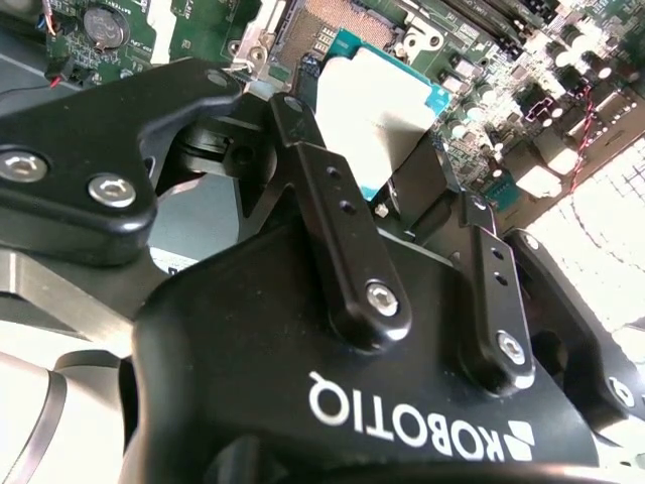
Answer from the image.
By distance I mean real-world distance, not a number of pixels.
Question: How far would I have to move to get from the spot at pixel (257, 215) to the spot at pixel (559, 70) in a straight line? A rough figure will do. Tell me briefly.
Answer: Approximately 22 centimetres.

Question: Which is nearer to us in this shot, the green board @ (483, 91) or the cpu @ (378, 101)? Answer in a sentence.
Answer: I'd say the cpu.

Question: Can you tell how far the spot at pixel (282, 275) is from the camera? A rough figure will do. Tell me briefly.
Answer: 6 centimetres.

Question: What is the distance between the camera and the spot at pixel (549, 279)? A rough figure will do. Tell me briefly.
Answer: Approximately 10 centimetres.

